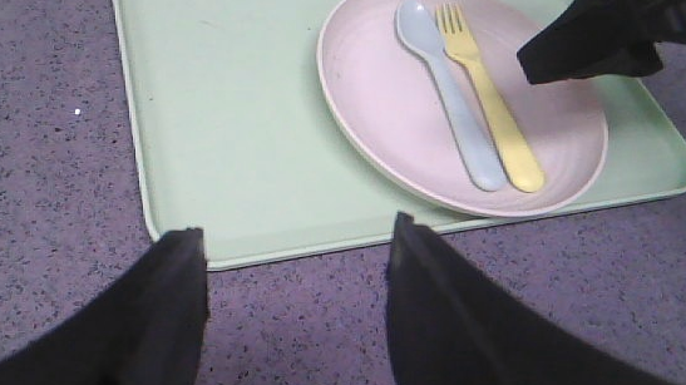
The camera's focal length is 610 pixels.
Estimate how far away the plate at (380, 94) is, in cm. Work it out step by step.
Physical size ≈ 19.4 cm
Edge pixels: (322, 30), (600, 169)
Size in pixels = √((600 − 322)² + (169 − 30)²) = 311 px
Distance from the camera = focal length × physical size ÷ size in pixels = 610 × 19.4 ÷ 311 = 38.1 cm
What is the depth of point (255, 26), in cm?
43.0
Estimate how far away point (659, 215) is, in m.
0.410
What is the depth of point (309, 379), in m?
0.297
